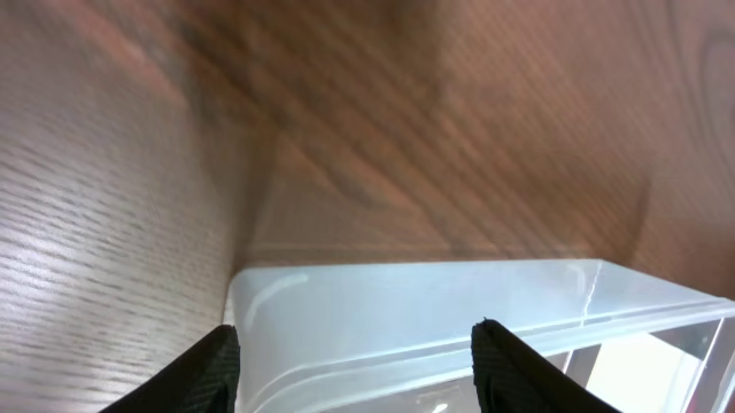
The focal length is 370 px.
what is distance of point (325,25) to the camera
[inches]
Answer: 6.4 inches
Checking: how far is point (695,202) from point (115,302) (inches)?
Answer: 19.2 inches
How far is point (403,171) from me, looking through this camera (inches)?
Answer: 7.9 inches
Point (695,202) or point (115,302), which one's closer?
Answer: point (115,302)
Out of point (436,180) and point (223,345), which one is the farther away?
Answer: point (436,180)
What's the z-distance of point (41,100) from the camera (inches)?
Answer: 5.0 inches
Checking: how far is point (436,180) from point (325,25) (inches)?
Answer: 4.0 inches
